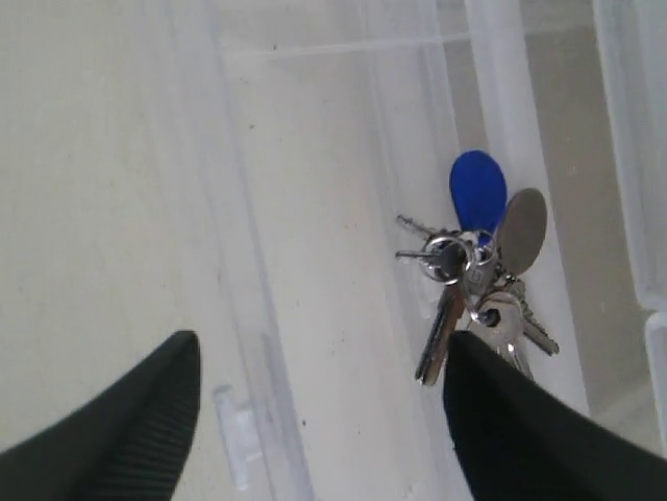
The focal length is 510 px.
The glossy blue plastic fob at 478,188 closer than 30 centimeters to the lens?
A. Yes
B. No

A

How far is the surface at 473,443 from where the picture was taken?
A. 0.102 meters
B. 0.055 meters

A

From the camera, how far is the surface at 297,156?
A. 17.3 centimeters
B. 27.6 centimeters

B

